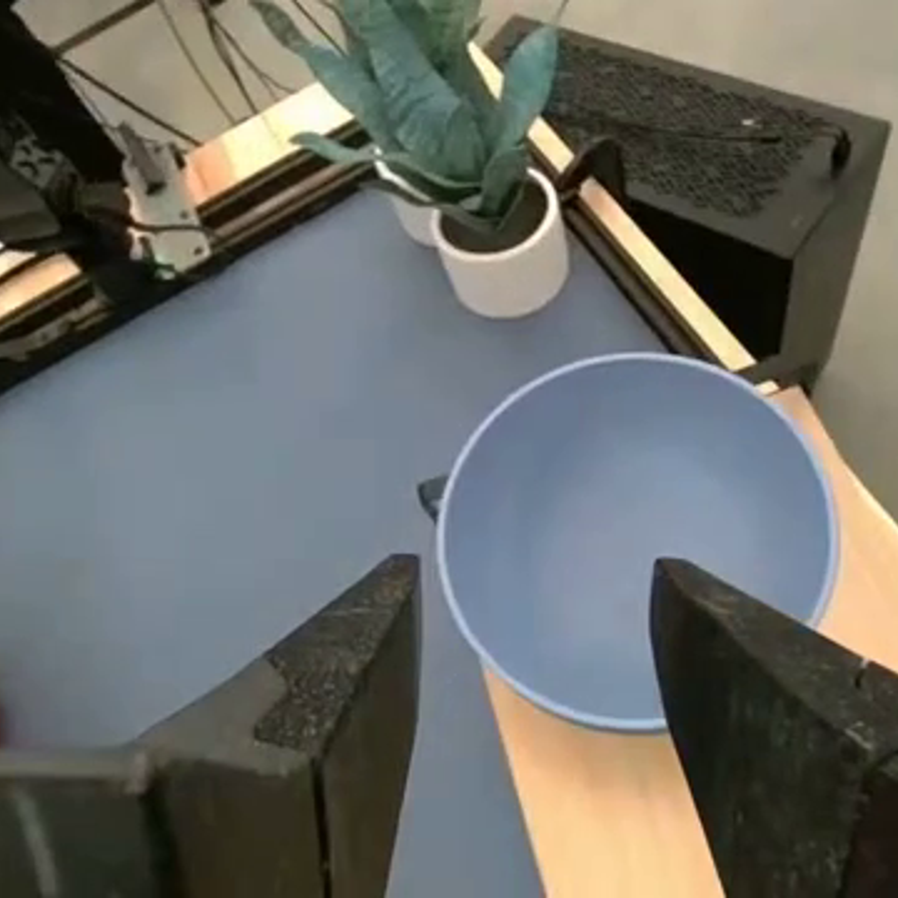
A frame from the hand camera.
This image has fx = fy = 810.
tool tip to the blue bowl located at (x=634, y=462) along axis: 0.234 meters
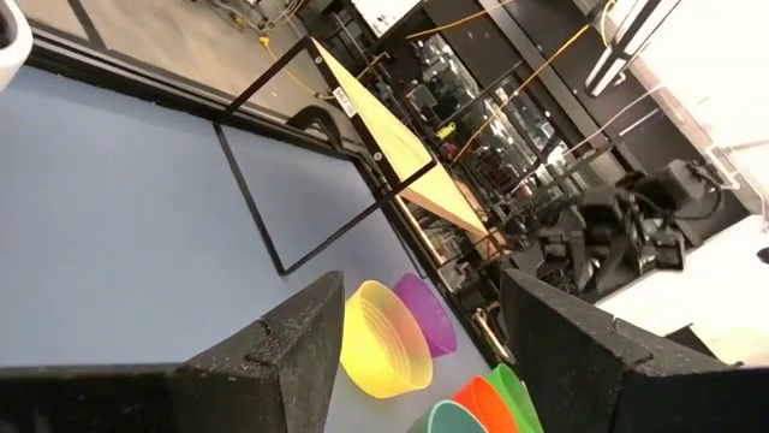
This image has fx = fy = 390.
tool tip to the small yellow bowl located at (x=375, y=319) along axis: 0.301 meters
